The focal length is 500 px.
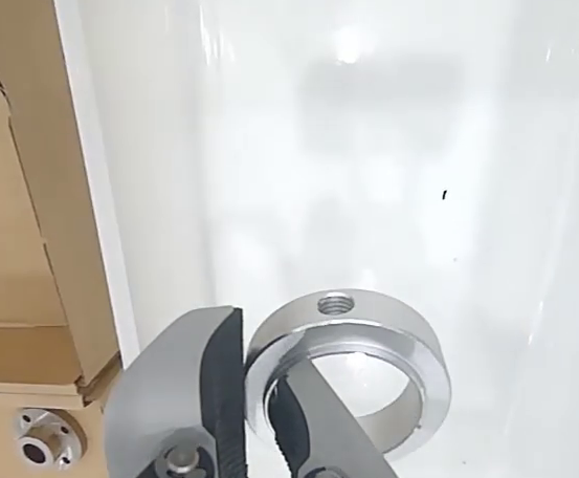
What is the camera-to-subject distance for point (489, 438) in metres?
0.286

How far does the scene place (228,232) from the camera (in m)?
0.275

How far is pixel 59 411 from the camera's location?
0.324 meters

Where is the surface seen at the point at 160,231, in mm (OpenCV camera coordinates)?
(-71, -5, 282)

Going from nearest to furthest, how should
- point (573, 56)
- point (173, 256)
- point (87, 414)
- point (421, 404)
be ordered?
point (421, 404), point (573, 56), point (173, 256), point (87, 414)

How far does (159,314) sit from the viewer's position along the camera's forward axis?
0.295 m

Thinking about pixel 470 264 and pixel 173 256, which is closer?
pixel 470 264

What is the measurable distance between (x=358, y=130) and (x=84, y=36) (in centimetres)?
14.0

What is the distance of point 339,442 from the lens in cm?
9.7

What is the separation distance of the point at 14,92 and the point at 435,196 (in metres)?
0.190

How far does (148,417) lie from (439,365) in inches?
2.80

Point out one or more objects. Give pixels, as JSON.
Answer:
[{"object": "polished metal ring", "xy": [420, 351]}]

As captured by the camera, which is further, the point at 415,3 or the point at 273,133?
the point at 273,133

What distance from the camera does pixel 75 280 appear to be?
23.9 cm

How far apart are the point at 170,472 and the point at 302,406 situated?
0.039 m

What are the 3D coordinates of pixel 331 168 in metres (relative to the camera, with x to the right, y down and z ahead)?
(0.020, -0.033, 0.258)

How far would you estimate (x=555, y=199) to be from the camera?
248 mm

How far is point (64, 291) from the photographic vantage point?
0.229 m
